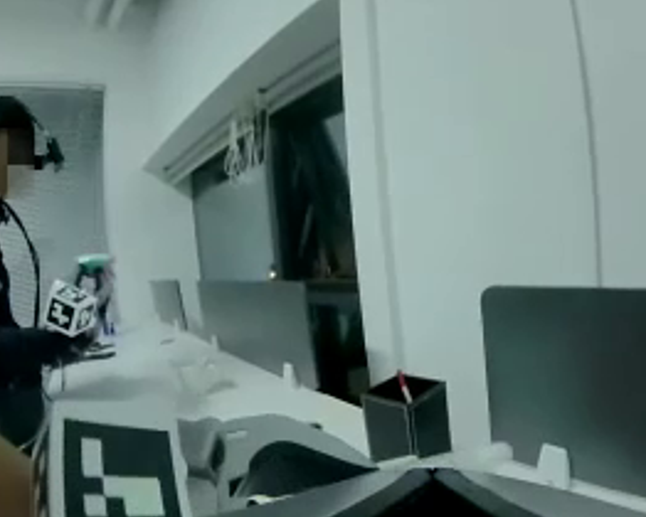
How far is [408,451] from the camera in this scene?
1.368 feet

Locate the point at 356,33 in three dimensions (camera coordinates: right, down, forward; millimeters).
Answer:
(55, -540, 826)

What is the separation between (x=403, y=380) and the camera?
504 mm

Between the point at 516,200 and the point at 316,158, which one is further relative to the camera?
the point at 316,158

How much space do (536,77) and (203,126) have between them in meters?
1.716

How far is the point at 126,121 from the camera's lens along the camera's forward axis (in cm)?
244.8

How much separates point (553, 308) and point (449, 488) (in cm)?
31.8

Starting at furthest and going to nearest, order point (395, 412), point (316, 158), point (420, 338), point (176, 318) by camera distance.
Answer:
1. point (176, 318)
2. point (316, 158)
3. point (420, 338)
4. point (395, 412)

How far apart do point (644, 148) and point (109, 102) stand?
289.0 cm

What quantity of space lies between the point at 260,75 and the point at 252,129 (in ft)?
0.918

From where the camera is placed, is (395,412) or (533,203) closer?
(395,412)

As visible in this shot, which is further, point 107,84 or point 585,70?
point 107,84

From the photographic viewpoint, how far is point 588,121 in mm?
459

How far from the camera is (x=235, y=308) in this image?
1.072 metres

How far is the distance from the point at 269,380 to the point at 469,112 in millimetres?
745

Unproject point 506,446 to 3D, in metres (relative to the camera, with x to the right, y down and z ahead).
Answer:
(0.214, 0.236, 0.385)

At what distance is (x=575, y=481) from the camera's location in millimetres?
315

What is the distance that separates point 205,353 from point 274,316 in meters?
0.509

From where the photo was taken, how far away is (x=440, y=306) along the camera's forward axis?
724 mm

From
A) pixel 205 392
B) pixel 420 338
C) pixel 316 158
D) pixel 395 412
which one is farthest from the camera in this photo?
pixel 316 158

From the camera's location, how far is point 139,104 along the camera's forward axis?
8.147ft

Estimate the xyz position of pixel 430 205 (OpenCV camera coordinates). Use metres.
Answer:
(0.210, -0.108, 0.720)

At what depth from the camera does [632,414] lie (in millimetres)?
265
